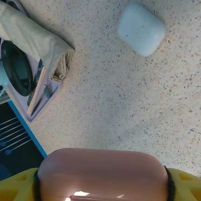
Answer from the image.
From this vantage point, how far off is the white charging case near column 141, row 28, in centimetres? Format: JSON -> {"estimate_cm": 20.2}
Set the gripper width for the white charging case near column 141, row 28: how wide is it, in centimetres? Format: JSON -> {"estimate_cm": 5.7}
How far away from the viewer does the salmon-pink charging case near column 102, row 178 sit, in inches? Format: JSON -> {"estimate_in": 2.8}
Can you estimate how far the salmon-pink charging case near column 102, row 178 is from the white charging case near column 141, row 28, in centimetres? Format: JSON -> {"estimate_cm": 18.3}
